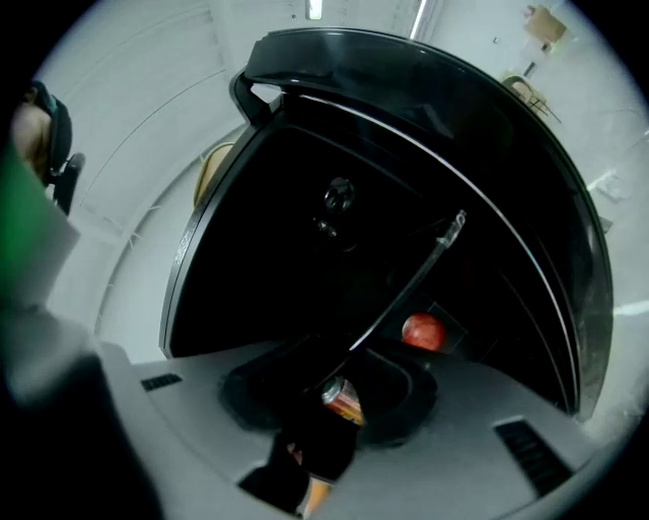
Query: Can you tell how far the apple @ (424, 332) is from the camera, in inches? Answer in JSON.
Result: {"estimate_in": 8.5}
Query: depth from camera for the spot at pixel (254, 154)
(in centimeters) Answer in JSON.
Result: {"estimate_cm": 10.1}
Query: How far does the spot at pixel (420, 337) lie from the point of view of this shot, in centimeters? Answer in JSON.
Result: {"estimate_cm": 21.8}
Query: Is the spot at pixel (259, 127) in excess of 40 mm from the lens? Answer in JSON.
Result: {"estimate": true}
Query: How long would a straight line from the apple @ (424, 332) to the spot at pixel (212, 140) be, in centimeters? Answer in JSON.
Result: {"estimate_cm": 208.4}
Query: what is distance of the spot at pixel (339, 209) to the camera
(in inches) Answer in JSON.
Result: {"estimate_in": 5.1}
